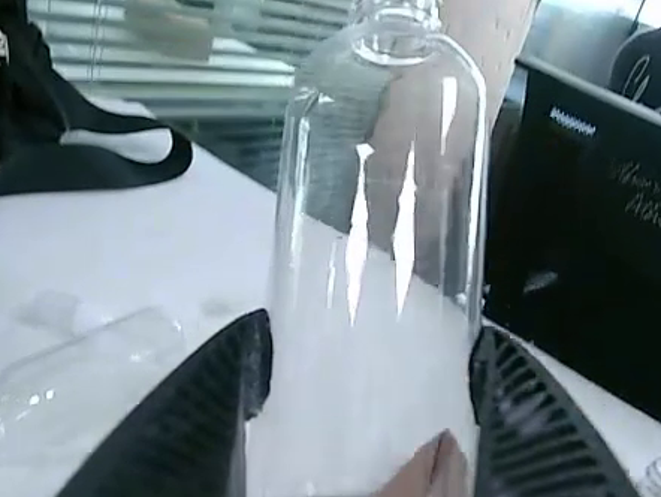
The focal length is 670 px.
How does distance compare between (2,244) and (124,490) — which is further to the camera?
(2,244)

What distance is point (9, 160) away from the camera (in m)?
0.528

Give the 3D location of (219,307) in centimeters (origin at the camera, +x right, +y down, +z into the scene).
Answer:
(-7.7, 4.1, 47.7)

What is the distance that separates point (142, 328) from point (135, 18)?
0.792 m

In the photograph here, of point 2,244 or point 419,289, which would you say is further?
point 2,244

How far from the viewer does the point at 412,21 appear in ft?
0.454

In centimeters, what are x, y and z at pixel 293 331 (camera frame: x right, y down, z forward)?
(-0.7, 1.6, 13.3)

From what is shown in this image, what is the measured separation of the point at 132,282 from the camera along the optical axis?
47.6cm

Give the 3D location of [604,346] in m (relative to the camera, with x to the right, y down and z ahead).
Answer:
(0.278, 0.099, 0.669)

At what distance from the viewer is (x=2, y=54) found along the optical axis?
52.1 centimetres

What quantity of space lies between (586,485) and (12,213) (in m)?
0.509

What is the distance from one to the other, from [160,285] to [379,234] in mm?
370

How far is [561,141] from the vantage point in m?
0.626

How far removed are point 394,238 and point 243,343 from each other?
0.119ft

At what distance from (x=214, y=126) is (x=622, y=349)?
0.854 m

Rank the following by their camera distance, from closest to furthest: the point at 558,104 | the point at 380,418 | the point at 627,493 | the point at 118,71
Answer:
the point at 627,493
the point at 380,418
the point at 558,104
the point at 118,71

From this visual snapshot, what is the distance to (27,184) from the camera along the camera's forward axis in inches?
21.38

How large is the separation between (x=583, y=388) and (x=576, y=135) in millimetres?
238

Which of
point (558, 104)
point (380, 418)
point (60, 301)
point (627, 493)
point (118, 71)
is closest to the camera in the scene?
point (627, 493)

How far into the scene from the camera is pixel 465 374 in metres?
0.129

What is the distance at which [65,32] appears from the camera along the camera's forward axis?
1.020 m

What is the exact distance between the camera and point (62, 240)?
501mm

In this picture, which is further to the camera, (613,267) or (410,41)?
(613,267)
